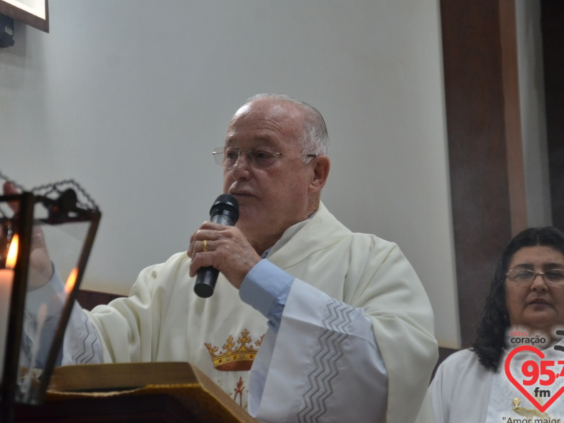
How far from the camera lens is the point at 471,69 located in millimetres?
5307

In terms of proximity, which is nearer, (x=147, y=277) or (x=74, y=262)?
(x=74, y=262)

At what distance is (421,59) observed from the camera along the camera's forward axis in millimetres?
5402

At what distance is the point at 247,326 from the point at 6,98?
1.24 meters

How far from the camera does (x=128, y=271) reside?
11.7 feet

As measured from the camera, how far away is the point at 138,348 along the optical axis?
2.65 m

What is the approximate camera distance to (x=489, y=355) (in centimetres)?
335

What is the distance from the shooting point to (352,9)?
521cm

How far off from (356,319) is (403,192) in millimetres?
3055

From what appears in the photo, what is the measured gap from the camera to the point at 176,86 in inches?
155

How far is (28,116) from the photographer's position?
308 cm

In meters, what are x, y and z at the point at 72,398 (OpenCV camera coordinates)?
(-0.28, 0.25, 1.10)

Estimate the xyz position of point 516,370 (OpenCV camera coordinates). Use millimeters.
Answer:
(921, 624, 3253)

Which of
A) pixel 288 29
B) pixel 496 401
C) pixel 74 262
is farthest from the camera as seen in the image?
pixel 288 29

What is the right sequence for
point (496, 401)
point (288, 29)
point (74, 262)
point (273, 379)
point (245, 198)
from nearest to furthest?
point (74, 262) → point (273, 379) → point (245, 198) → point (496, 401) → point (288, 29)

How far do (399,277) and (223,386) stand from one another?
2.10ft

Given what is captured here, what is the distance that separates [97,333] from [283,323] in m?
0.58

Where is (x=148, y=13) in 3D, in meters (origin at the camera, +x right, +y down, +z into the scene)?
(-0.61, -0.91, 3.78)

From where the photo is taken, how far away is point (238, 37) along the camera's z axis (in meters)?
4.38

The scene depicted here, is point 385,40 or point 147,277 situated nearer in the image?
point 147,277

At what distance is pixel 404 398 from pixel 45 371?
4.70 ft

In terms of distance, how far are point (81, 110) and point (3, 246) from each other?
2.45 meters
